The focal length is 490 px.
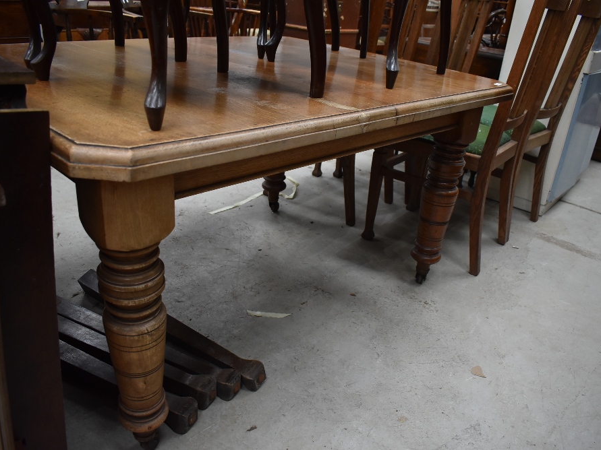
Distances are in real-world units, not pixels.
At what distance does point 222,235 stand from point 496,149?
1159 millimetres

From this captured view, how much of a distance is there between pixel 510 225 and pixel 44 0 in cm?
209

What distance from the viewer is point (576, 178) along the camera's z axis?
297 centimetres

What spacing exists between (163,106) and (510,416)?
1.18 m

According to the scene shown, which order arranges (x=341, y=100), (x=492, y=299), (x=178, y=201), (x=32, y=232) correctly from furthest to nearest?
(x=178, y=201)
(x=492, y=299)
(x=341, y=100)
(x=32, y=232)

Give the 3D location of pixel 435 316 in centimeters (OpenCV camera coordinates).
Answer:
(47, 32, 171)

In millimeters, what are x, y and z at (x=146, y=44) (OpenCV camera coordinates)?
(-518, -606, 1671)

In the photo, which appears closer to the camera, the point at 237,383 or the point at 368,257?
the point at 237,383

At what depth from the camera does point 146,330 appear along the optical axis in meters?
0.91

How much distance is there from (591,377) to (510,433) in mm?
419

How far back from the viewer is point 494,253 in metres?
2.21

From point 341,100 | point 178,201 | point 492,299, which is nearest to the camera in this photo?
point 341,100

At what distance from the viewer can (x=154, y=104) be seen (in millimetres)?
779

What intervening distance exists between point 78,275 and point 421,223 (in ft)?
4.08

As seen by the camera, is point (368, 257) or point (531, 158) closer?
point (368, 257)

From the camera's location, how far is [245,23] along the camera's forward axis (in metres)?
3.64

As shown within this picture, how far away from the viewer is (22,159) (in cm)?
74

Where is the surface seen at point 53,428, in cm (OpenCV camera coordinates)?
(-45, 37, 91)

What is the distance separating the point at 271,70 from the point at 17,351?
0.99 m

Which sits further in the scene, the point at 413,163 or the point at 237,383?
the point at 413,163

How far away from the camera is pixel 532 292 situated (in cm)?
192

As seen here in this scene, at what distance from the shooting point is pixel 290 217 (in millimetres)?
2352

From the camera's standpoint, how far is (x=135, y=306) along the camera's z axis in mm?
888
